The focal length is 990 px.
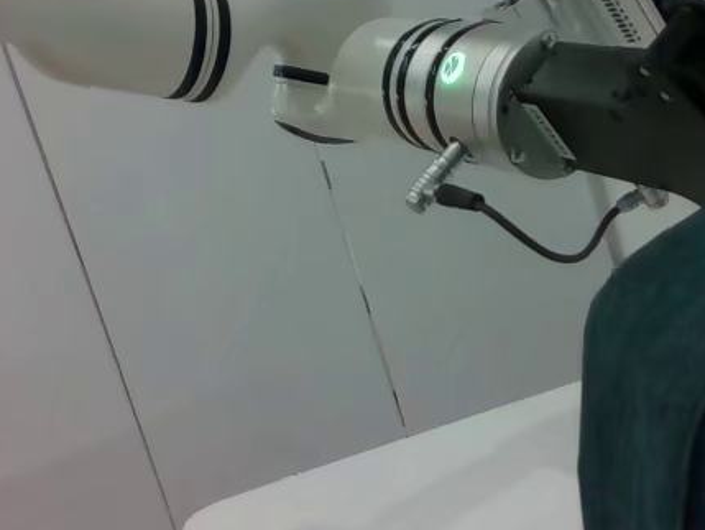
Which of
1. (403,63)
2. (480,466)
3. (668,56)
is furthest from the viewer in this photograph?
(480,466)

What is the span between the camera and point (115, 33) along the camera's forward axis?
1.390 ft

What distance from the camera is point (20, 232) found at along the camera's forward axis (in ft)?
4.858

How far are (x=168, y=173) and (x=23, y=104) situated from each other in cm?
22.0

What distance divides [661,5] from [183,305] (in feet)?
3.928

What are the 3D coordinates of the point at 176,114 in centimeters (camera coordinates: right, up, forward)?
(-25.3, 21.8, 145.6)

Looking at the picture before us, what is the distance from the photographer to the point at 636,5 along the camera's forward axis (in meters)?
0.371

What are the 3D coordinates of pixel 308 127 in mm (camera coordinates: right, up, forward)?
(-22, 68, 496)

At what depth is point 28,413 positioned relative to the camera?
4.960 feet

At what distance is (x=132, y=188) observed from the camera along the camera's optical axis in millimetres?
1473

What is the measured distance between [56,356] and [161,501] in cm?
26.6

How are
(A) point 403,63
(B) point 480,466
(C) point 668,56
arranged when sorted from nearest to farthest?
(C) point 668,56
(A) point 403,63
(B) point 480,466

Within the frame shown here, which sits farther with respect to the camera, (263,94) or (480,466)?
(263,94)

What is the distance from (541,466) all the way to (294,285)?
969 mm

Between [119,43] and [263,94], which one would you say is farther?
[263,94]

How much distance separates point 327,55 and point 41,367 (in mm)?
1149

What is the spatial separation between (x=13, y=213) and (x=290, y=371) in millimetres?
458

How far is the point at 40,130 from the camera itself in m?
1.459

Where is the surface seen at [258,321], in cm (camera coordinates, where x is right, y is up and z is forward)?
(-14.0, -8.5, 150.1)

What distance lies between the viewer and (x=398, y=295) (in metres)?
1.494

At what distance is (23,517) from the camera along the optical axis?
1521 millimetres

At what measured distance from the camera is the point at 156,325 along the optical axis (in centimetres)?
150.2

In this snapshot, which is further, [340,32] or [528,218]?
[528,218]
